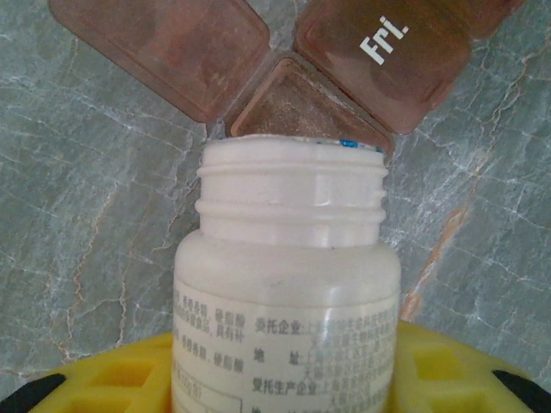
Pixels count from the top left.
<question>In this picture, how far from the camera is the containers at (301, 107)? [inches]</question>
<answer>3.4 inches from the camera.</answer>
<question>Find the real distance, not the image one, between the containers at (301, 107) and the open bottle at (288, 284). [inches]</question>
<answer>1.9 inches</answer>
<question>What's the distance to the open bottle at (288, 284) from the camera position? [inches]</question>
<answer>The open bottle at (288, 284) sits about 2.1 inches away.</answer>
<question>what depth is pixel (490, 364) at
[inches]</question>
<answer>Around 2.5 inches.</answer>
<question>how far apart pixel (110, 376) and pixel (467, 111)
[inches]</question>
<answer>It's about 4.8 inches.</answer>
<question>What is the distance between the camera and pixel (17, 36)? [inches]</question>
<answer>Pixel (17, 36) sits about 3.8 inches away.</answer>
